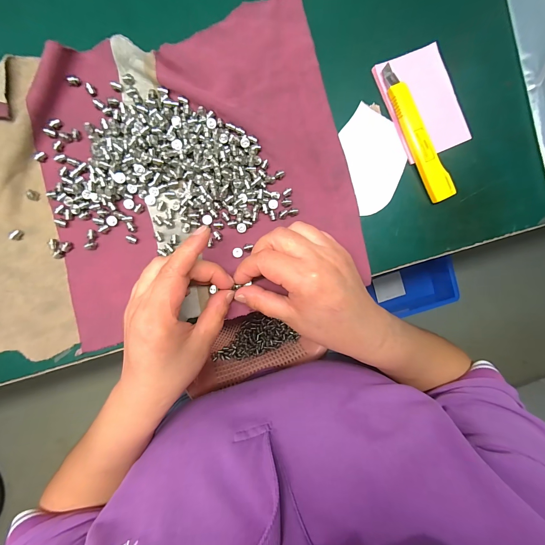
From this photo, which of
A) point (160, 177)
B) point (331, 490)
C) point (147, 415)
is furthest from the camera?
point (160, 177)

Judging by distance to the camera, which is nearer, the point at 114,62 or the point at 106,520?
the point at 106,520

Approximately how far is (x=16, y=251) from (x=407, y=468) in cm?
35.3

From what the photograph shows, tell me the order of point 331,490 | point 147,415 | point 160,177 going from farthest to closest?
point 160,177 > point 147,415 > point 331,490

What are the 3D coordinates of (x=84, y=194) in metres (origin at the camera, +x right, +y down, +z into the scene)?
(-0.160, -0.066, 0.239)

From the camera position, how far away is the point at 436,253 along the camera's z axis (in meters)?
0.272

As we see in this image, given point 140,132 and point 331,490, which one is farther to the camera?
point 140,132

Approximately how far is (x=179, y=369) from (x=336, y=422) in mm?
131

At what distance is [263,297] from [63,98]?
0.238 m

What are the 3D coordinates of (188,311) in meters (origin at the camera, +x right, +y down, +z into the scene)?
(-0.075, 0.035, 0.252)

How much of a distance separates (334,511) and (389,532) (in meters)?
0.033

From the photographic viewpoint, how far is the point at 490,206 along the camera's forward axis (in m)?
0.273

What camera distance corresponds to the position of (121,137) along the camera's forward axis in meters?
0.236

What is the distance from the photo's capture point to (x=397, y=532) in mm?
173

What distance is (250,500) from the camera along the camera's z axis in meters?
0.190

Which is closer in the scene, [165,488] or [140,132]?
[165,488]

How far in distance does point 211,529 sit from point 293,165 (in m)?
0.280

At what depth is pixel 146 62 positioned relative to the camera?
9.47 inches

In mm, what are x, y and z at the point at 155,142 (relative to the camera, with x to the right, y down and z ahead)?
(-99, -110, 237)

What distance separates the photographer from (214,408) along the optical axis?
257mm

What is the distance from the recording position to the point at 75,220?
24.2 centimetres

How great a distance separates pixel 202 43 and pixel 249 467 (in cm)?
35.0

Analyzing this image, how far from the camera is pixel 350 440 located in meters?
0.215
